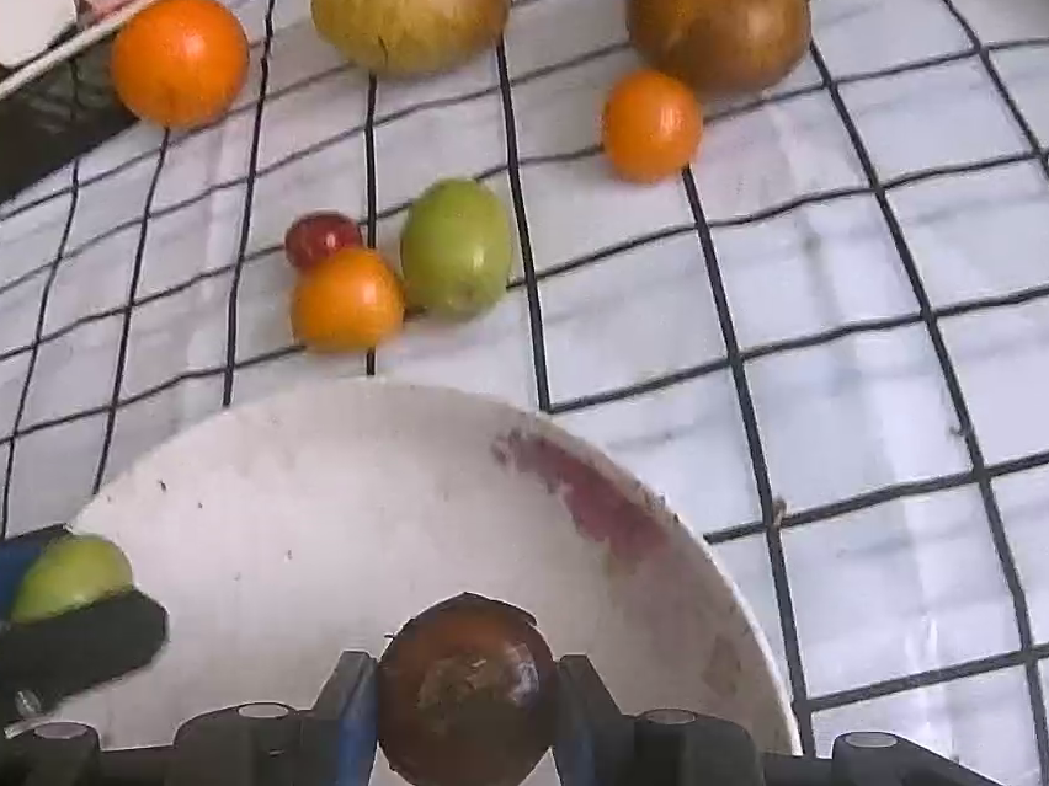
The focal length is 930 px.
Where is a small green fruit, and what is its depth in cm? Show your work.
Position in the image: (459, 228)
Edges: (400, 248), (512, 248)
Size in the image = 512 − 400 = 112 px
Actual size ≈ 2.8 cm
Distance = focal length × actual size / size in the image = 930 × 2.8 / 112 = 23.2 cm
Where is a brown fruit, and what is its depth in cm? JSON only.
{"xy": [719, 16], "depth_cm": 20.6}
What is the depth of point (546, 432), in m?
0.177
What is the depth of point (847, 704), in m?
0.161
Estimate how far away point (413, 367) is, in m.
0.239
